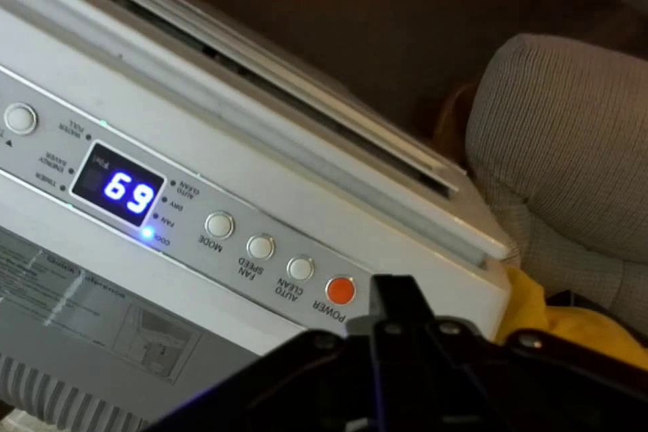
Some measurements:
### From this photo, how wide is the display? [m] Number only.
0.041

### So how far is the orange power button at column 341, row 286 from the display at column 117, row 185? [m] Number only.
0.134

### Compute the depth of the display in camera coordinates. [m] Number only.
0.264

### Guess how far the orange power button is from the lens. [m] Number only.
0.281

